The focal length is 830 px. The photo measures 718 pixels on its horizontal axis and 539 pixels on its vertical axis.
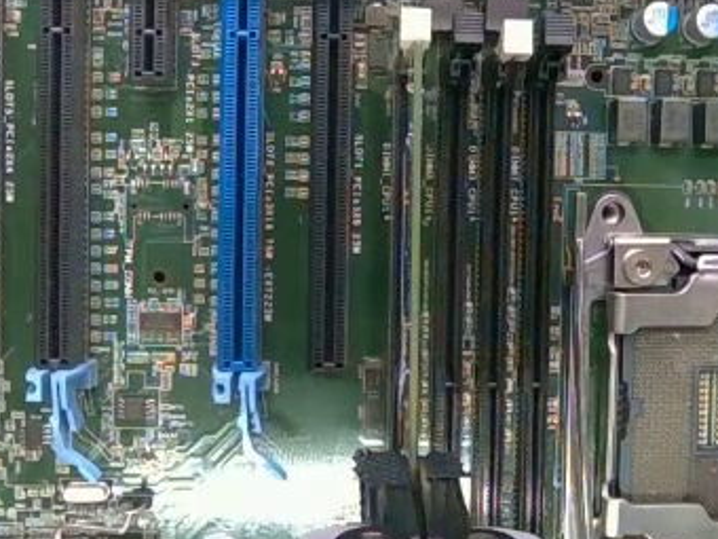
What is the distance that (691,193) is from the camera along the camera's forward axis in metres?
0.197

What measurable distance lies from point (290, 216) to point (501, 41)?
0.205 ft

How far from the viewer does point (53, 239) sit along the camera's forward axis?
0.193 m

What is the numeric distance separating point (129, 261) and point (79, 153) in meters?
0.028

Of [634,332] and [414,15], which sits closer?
[414,15]

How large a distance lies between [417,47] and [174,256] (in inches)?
2.91

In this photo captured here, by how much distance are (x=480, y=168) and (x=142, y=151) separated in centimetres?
7.9

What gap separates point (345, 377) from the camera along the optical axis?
0.654 ft

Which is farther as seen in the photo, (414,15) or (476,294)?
(476,294)

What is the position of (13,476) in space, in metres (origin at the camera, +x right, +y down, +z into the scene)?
(-0.081, 0.049, 0.200)

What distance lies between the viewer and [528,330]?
0.198 m

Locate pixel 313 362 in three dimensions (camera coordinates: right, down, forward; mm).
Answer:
(-10, 21, 195)

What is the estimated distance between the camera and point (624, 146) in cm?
19.6

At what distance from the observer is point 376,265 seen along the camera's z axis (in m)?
0.197

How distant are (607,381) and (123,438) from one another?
0.378 ft

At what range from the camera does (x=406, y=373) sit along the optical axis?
196 mm

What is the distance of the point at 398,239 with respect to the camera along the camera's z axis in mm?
196

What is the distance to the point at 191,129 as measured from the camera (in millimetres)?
194

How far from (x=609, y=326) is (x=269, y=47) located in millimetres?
103

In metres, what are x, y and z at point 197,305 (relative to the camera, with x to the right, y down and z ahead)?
(-0.038, 0.008, 0.197)
